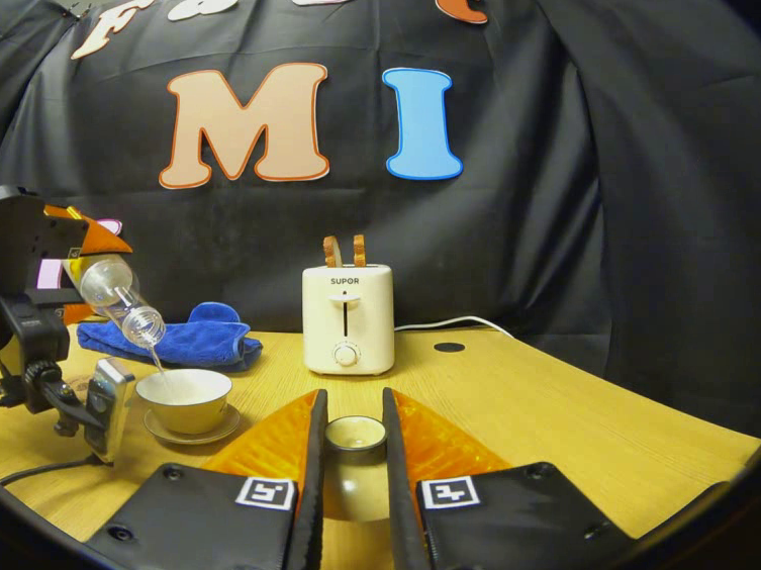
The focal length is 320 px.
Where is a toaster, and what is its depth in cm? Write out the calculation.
Pixel: (348, 317)
Edge pixels: (302, 319), (392, 319)
Size in pixels = 392 − 302 = 90 px
Physical size ≈ 12.2 cm
Distance = focal length × physical size / size in pixels = 320 × 12.2 / 90 = 43.4 cm
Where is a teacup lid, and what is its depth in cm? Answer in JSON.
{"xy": [355, 435], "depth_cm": 11.5}
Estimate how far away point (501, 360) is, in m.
0.44
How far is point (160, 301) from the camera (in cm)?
67.4
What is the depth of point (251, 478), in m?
0.06
